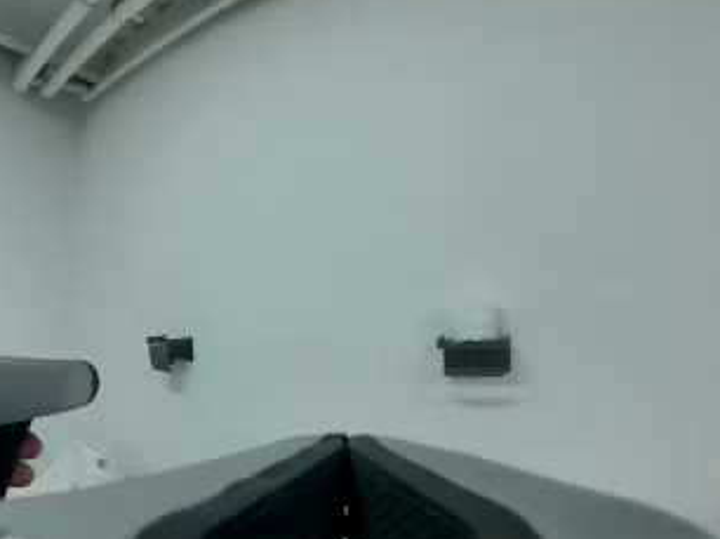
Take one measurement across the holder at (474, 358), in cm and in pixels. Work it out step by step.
True size ≈ 16.6 cm
Opposite edges: (443, 357), (511, 357)
Size in the image = 511 - 443 = 68 px
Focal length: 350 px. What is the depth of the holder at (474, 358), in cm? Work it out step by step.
Distance = focal length × true size / size in the image = 350 × 16.6 / 68 = 85.4 cm
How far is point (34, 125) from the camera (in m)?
1.810
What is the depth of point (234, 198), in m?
1.285
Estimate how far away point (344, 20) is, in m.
1.129
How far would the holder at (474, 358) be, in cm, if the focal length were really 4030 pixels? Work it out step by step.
Distance = focal length × true size / size in the image = 4030 × 16.6 / 68 = 983.8 cm
